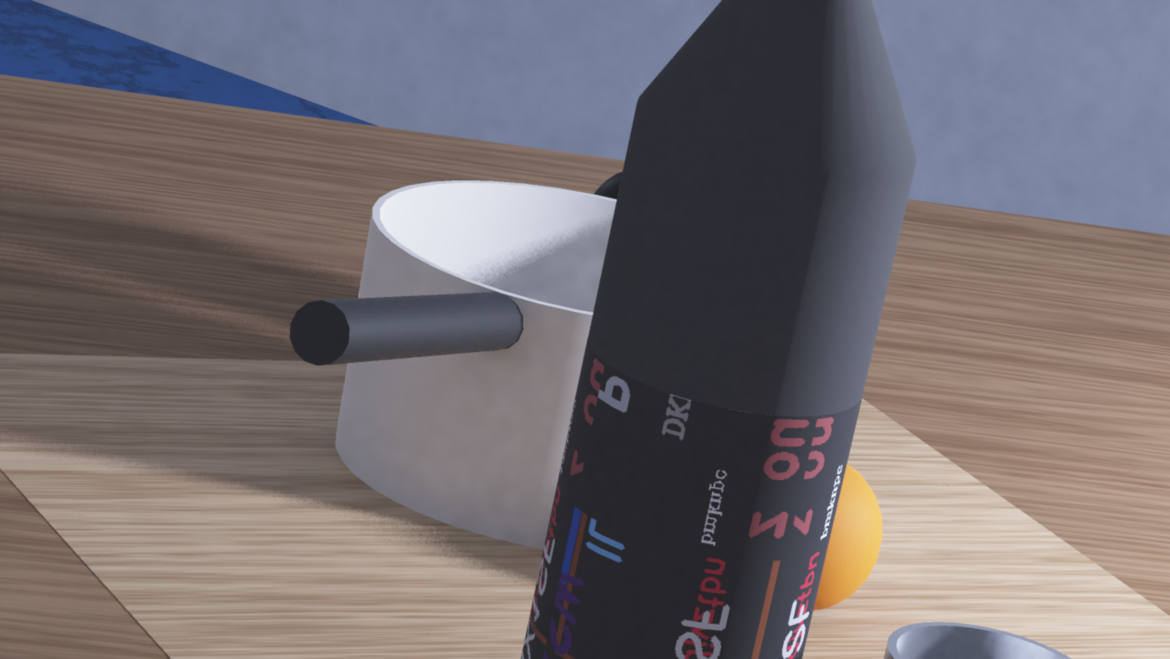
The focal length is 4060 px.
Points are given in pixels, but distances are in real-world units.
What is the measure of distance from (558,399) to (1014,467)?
30.4cm

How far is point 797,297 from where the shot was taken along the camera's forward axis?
122.2 cm

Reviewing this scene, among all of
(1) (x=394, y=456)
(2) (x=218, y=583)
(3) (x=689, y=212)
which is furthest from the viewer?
(1) (x=394, y=456)

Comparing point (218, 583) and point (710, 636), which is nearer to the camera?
point (710, 636)

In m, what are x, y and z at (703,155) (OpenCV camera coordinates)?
(0.035, -0.052, 1.214)

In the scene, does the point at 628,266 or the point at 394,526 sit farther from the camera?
the point at 394,526

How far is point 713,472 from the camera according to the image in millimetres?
1236

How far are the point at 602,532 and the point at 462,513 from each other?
0.943 ft

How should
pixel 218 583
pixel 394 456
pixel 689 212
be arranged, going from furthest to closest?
pixel 394 456 > pixel 218 583 > pixel 689 212

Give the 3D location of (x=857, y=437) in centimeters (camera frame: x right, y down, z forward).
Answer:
(11.7, 4.6, 174.2)

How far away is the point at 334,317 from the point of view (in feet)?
4.43

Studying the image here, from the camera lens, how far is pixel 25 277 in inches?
67.96

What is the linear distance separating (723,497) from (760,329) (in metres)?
0.05

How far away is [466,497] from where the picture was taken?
153.4 cm

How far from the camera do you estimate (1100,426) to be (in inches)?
72.01

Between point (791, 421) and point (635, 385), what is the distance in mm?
49

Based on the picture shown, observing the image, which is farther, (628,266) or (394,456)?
(394,456)

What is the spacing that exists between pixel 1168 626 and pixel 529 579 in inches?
10.49

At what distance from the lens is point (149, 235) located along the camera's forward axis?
181.9cm

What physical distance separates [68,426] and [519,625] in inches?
8.44

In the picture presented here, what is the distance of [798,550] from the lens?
125.8cm

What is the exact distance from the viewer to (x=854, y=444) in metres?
1.73

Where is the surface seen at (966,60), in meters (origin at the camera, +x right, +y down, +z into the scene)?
(0.434, -0.306, 4.622)
